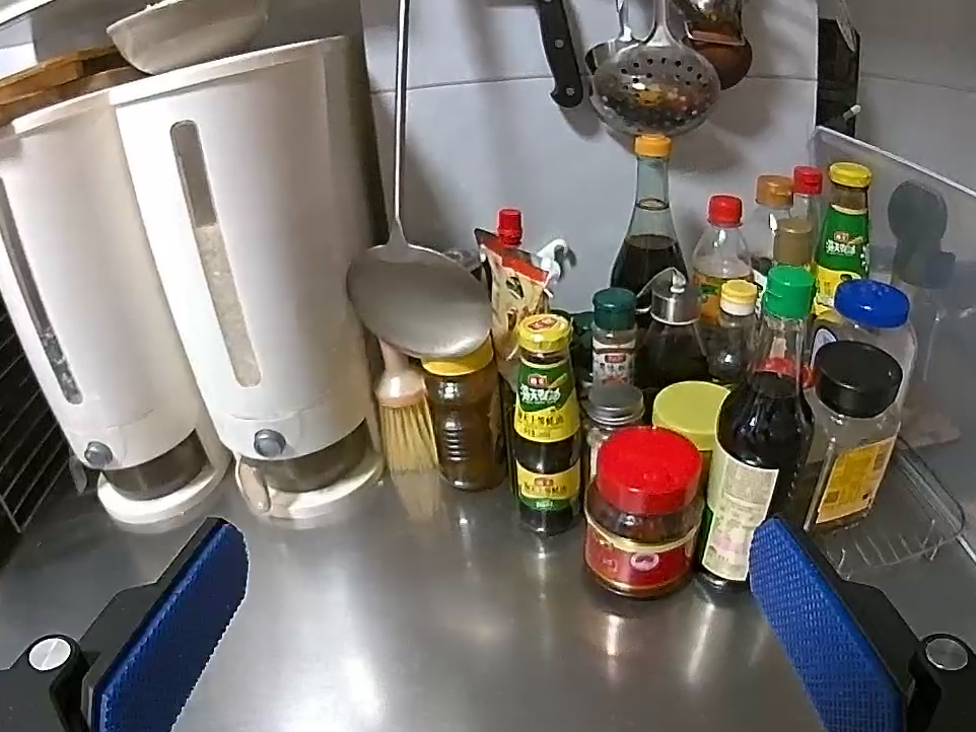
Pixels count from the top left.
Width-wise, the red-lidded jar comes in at 0.080 metres.
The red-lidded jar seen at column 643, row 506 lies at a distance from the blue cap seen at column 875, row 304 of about 0.241 metres.
